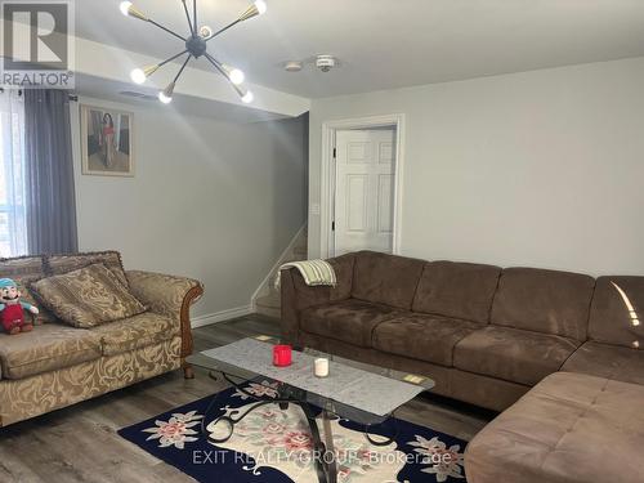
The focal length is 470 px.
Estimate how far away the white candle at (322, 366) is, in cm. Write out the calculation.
Edges: (321, 357), (321, 377)
Actual size: about 10.1 cm
Size in the image = 377 - 357 = 20 px
Distance = focal length * actual size / size in the image = 470 * 10.1 / 20 = 237.3 cm
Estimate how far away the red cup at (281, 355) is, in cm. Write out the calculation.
Edges: (282, 344), (282, 367)
Actual size: about 12.1 cm
Size in the image = 367 - 344 = 23 px
Distance = focal length * actual size / size in the image = 470 * 12.1 / 23 = 247.3 cm
